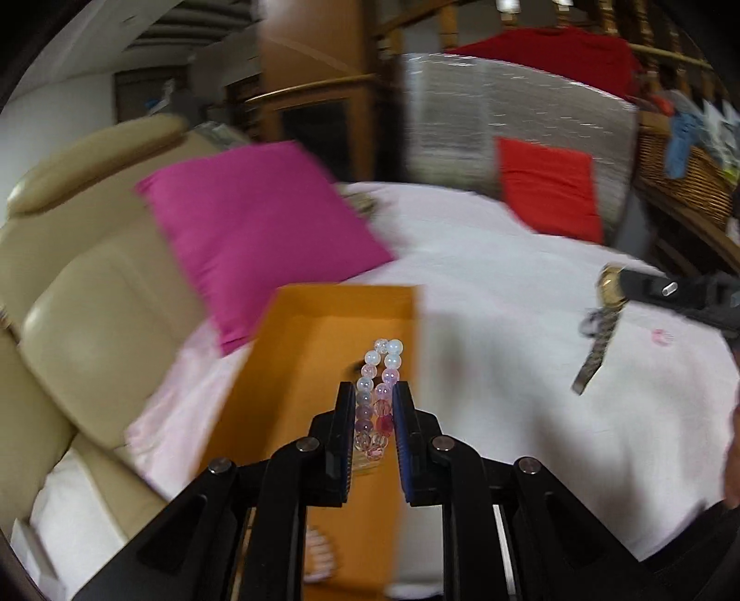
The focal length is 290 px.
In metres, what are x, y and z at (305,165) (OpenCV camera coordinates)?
(-0.134, -0.316, 0.521)

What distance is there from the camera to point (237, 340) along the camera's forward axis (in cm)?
40.7

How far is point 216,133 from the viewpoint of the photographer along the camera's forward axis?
2.170 ft

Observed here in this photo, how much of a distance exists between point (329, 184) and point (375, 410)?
0.54 meters

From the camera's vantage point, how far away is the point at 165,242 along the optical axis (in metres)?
0.40

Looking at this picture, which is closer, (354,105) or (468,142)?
(354,105)

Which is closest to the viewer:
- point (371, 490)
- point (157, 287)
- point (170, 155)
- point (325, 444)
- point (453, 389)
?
point (325, 444)

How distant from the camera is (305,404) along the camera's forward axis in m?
0.33

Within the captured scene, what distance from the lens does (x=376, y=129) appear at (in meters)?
0.86

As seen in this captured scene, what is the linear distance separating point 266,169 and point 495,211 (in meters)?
0.57

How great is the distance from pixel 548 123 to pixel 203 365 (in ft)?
4.26

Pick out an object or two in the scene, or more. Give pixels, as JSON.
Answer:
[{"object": "pastel bead bracelet", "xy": [377, 398]}]

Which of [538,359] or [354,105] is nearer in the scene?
[538,359]

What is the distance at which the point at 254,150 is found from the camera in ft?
1.52

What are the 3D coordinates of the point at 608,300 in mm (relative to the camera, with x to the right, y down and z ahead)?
(152, -11, 133)

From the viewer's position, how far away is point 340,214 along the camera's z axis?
1.716 ft

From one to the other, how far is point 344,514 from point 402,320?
0.28 metres

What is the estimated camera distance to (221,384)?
0.36m
